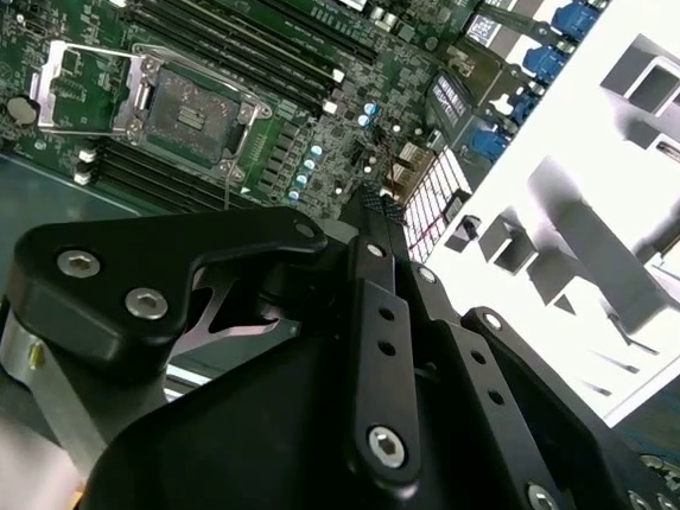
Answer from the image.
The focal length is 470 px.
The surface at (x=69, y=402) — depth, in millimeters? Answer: about 69 mm
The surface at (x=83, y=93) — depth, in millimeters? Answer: about 333 mm
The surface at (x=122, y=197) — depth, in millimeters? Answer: about 375 mm
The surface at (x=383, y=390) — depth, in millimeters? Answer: about 74 mm
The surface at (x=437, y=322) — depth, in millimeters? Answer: about 104 mm
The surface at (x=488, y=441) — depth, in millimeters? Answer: about 74 mm
